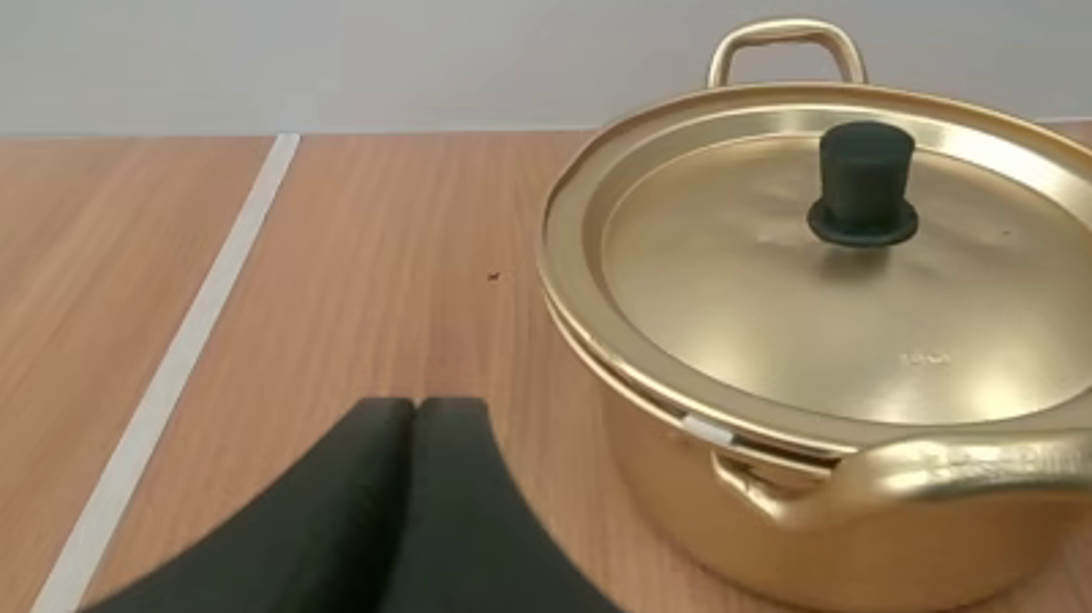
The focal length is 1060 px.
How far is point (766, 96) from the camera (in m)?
0.344
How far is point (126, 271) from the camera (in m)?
0.409
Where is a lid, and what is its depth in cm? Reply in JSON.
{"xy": [924, 268], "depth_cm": 25.9}
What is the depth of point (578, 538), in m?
0.287
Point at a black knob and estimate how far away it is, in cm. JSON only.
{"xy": [861, 208], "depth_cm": 26.5}
